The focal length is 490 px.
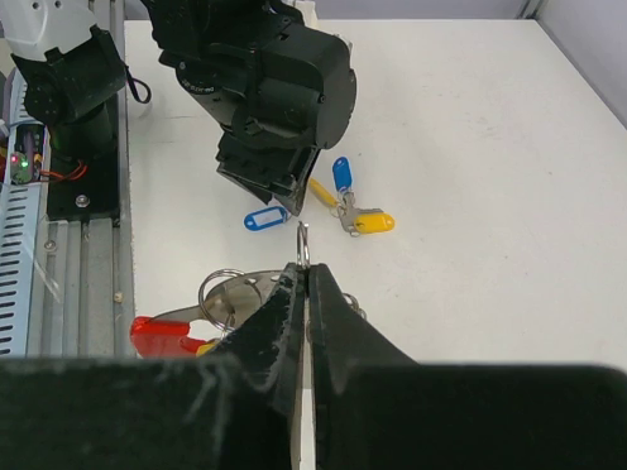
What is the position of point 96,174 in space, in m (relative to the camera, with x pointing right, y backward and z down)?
(-0.232, -0.521, -0.064)

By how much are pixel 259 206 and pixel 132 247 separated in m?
0.138

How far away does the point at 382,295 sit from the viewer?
499 millimetres

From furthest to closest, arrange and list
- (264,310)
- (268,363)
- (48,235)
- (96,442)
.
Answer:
1. (48,235)
2. (264,310)
3. (268,363)
4. (96,442)

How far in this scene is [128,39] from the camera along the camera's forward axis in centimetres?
66.8

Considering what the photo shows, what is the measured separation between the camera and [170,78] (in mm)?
635

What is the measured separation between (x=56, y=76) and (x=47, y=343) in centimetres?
23.0

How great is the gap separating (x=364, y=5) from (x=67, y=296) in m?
0.666

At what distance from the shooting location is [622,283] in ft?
1.818

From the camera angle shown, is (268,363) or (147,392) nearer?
(147,392)

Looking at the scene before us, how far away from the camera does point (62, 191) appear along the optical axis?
0.505 meters

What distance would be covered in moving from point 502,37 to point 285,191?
0.601 metres

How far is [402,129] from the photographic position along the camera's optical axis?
644mm

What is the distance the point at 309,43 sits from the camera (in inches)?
11.43

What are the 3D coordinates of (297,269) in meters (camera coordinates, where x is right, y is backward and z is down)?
(-0.004, -0.139, 0.010)

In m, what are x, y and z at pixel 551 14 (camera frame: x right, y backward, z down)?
(0.430, -0.866, -0.398)

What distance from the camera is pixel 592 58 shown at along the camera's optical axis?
794 millimetres

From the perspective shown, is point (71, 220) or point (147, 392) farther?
point (71, 220)

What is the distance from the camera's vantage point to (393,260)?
0.525 m

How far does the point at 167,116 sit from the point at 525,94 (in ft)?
1.710

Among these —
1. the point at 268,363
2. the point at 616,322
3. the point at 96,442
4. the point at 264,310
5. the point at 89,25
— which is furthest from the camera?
the point at 616,322

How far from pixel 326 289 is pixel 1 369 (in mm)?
89
